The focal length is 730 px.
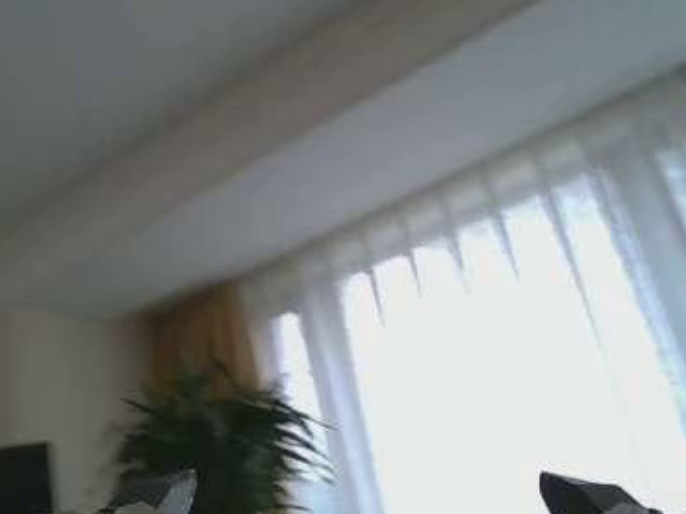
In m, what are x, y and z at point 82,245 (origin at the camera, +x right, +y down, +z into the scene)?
(-0.936, -0.038, 2.613)

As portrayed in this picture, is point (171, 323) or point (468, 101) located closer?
point (468, 101)

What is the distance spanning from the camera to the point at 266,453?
2.31 m

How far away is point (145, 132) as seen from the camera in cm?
246.8

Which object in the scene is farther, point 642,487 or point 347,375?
point 347,375

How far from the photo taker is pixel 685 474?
2183 mm

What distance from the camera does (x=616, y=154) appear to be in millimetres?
2569

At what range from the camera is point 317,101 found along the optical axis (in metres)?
2.20

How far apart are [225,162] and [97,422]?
1.30 metres

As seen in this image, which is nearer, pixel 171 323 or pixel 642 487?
pixel 642 487

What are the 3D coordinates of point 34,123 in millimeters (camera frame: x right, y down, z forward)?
(-952, -410, 2266)

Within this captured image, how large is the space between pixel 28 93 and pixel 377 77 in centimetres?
100.9

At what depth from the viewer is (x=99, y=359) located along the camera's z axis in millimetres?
3062

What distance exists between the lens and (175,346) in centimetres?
324.2

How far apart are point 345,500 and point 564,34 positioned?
5.954ft

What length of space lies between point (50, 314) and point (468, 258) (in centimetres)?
169.0

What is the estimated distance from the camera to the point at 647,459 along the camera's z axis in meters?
2.25

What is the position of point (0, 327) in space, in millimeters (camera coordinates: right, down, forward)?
(-1335, 276, 2799)

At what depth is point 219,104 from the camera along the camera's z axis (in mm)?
2391

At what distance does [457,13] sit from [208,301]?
1.72 metres

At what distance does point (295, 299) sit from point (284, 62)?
46.04 inches
